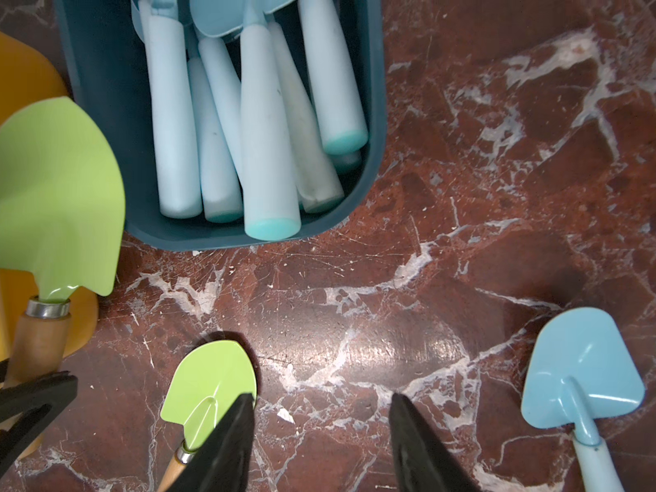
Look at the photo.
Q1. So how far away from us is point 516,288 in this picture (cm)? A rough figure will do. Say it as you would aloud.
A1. twenty centimetres

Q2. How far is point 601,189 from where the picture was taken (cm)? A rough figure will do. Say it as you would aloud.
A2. eighteen centimetres

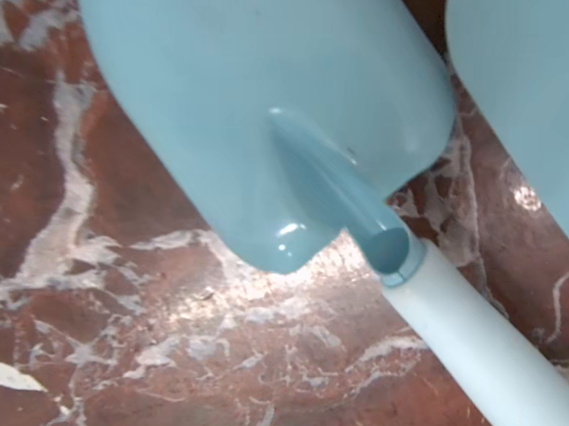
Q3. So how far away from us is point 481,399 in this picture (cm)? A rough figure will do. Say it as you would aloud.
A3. thirteen centimetres

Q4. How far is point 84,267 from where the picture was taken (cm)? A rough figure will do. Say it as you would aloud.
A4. sixteen centimetres

